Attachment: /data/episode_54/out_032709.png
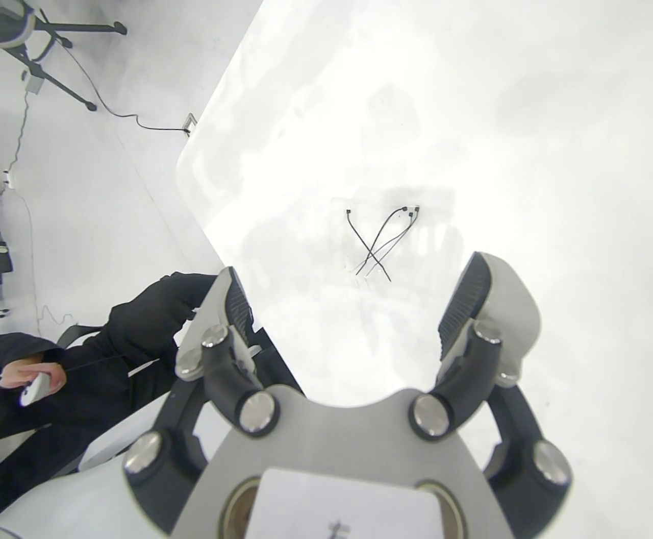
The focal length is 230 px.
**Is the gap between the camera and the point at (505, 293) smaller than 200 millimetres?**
Yes

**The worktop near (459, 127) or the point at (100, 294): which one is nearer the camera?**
The worktop near (459, 127) is nearer the lens.

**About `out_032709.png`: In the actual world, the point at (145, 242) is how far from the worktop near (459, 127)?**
approx 2048 millimetres

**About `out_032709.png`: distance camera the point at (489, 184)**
It's 205 millimetres away.

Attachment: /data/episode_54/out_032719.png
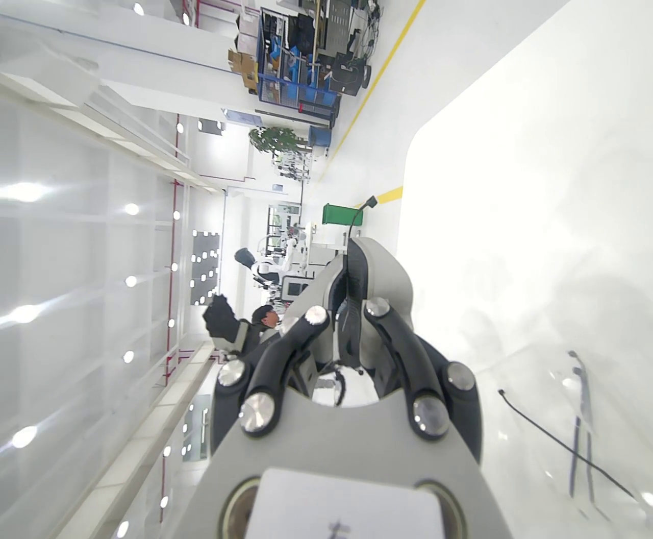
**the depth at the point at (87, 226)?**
About 4332 millimetres.

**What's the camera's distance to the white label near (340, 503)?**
Roughly 42 millimetres from the viewpoint.

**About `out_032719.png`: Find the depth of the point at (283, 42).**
3764 millimetres, roughly.

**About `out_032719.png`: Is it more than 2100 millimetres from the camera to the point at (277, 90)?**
Yes

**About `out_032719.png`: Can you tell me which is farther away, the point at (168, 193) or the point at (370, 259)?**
That would be the point at (168, 193).

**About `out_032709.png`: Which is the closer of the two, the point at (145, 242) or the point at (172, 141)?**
The nearer one is the point at (172, 141).

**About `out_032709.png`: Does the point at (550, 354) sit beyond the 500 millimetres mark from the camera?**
No

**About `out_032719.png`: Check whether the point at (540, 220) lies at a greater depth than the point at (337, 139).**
No

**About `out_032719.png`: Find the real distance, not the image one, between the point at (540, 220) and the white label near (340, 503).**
Estimated: 253 millimetres.

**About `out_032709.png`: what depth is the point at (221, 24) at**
Maybe 1099 millimetres.

